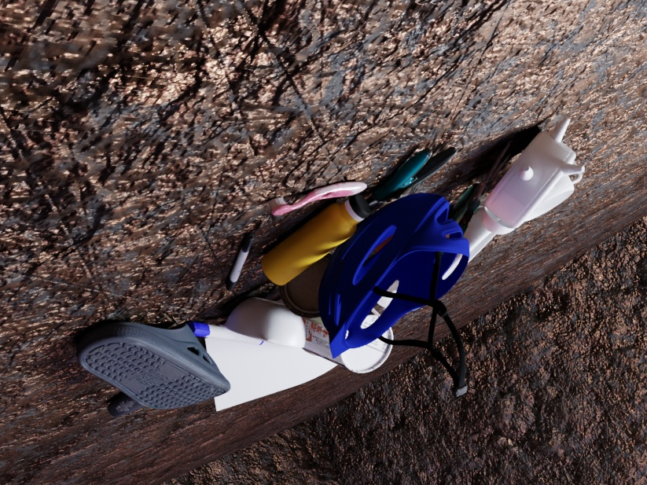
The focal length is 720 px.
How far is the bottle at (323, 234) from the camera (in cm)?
83.0
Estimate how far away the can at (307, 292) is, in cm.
95.0
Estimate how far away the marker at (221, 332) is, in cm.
102.3
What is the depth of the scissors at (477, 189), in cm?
100.3
